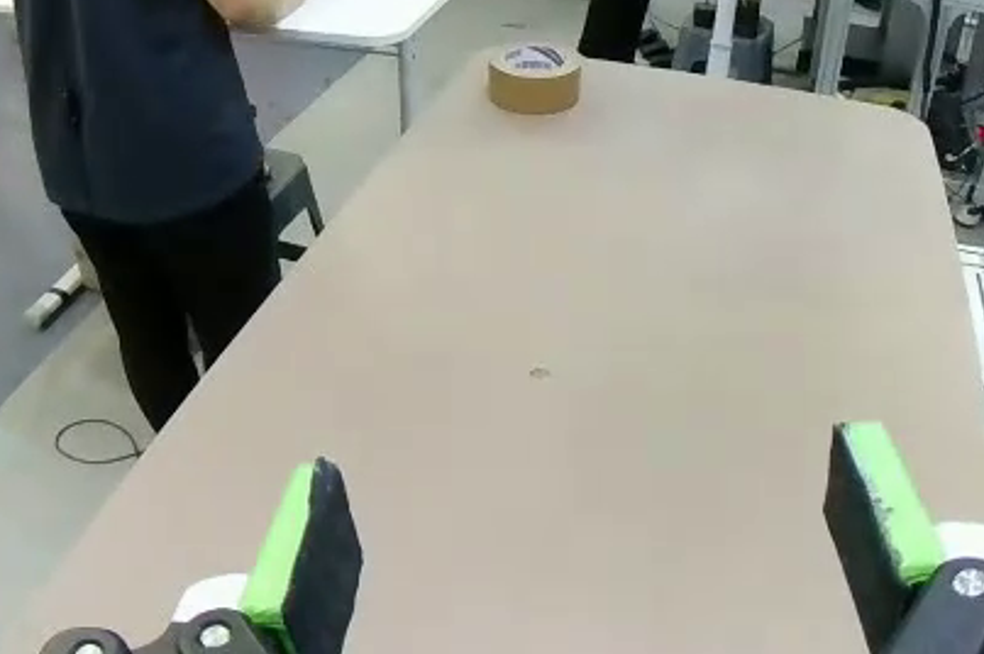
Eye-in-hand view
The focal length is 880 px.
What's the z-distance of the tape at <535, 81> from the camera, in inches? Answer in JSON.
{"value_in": 38.8}

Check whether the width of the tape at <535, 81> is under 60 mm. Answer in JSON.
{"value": false}

